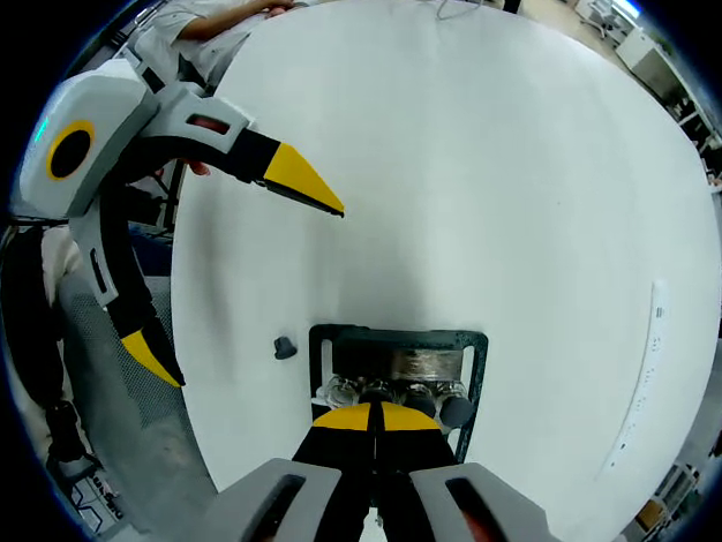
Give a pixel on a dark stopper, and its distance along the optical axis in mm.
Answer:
x=452, y=409, 109 millimeters
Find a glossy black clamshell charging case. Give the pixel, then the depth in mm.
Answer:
Not in this picture
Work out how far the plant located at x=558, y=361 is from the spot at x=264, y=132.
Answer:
Not in the image
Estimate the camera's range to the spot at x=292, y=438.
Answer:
187 millimeters
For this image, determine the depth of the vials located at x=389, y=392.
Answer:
126 millimeters
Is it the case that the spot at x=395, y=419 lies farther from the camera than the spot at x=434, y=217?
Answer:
Nope
